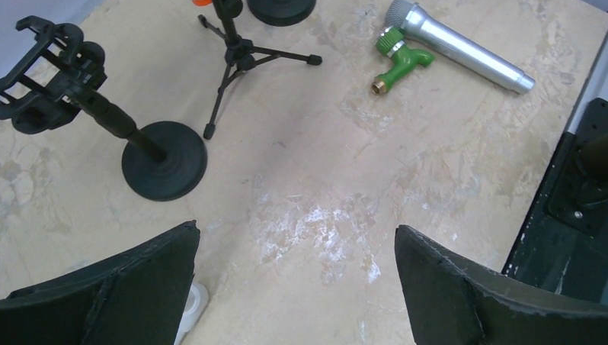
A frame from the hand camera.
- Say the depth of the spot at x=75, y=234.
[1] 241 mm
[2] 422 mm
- 2
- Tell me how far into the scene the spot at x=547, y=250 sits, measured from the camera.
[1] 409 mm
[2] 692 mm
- 1
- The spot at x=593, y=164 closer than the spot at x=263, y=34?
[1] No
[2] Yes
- 2
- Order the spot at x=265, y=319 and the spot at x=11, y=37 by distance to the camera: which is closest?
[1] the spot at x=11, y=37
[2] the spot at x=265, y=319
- 2
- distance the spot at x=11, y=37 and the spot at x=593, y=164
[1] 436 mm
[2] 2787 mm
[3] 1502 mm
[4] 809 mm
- 4
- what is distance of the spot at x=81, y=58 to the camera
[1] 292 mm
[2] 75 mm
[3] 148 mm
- 1
